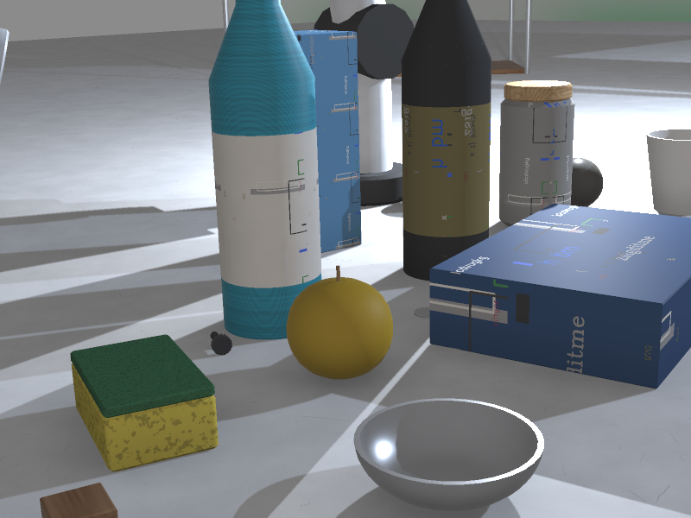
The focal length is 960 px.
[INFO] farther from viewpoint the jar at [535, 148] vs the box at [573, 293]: the jar
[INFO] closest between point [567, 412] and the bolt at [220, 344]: point [567, 412]
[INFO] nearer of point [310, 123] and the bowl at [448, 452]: the bowl at [448, 452]
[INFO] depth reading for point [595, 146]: 1472 mm
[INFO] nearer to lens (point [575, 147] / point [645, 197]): point [645, 197]
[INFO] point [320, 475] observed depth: 509 mm
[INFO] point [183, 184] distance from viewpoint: 1272 mm
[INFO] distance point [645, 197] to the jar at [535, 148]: 233 mm
